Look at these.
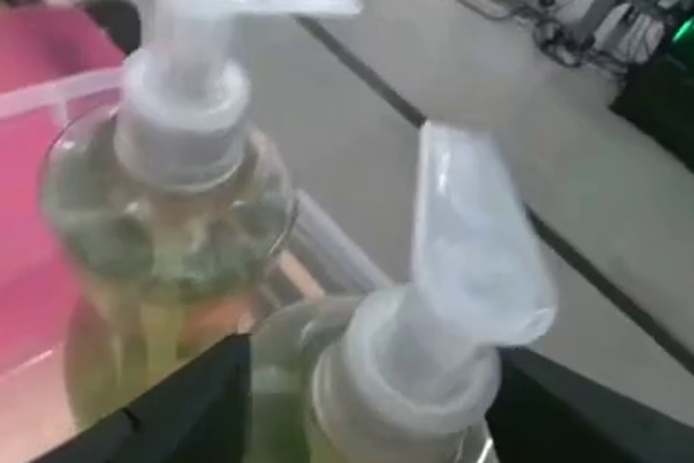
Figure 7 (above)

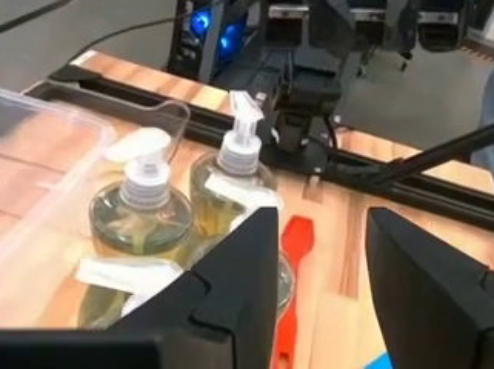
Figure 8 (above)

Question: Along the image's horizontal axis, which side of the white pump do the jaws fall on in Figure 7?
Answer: Right

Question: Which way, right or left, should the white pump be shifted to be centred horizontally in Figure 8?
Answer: Right

